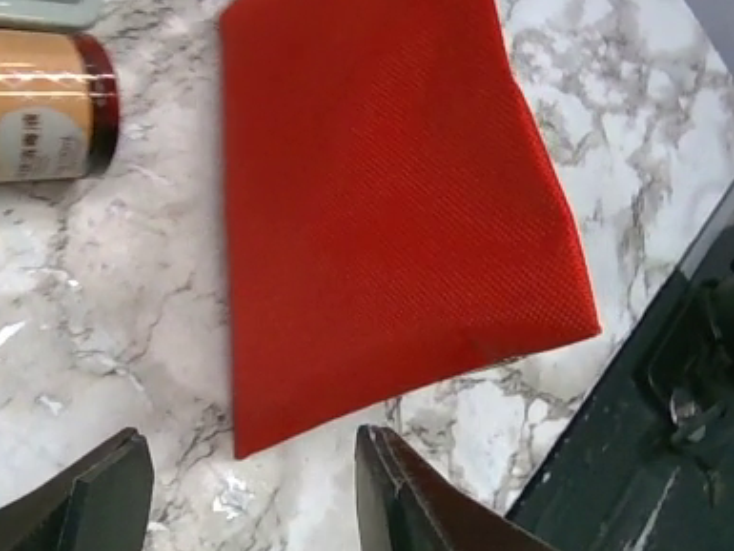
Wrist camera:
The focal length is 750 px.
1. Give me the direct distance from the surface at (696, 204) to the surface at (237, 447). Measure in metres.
Around 0.405 m.
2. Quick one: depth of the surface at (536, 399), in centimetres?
Around 36.0 cm.
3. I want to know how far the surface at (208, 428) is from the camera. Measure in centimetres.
Around 24.9 cm.
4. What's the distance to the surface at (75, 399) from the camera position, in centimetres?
Around 22.4 cm.
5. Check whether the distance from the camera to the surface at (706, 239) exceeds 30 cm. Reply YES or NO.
YES.
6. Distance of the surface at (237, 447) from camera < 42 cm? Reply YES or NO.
YES.
